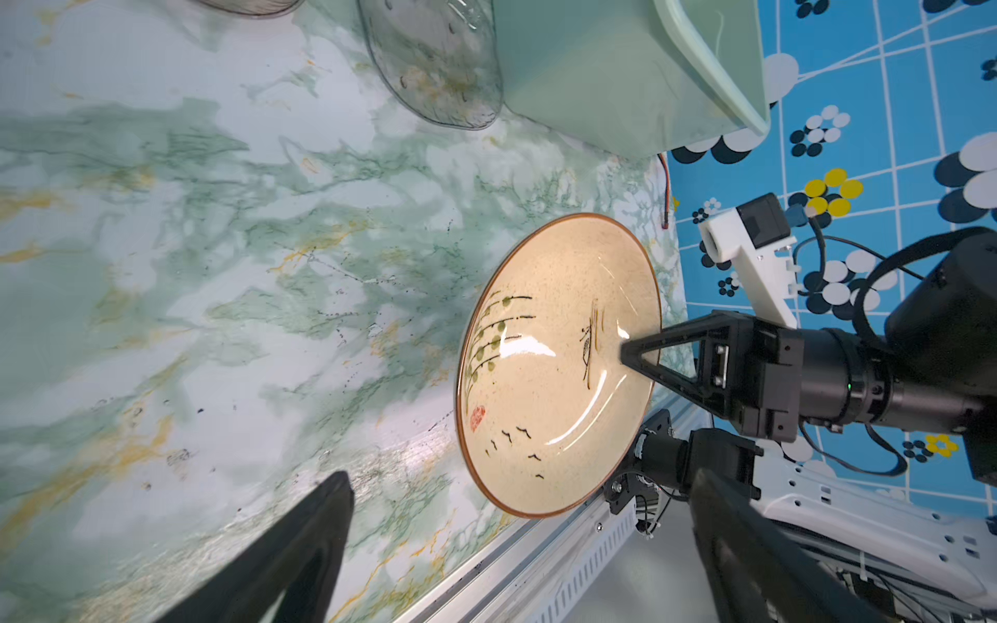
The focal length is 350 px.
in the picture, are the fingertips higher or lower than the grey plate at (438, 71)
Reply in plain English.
The fingertips are lower in the picture.

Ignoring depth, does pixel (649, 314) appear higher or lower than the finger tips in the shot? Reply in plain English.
In the shot, pixel (649, 314) appears higher than the finger tips.

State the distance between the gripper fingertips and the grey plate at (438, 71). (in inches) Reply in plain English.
Straight-line range from the fingertips to the grey plate: 13.9 inches.

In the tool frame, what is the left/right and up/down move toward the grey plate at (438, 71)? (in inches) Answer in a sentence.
To line the gripper up with the grey plate at (438, 71) in its own frame, it should move 2.9 inches left and 4.5 inches up.

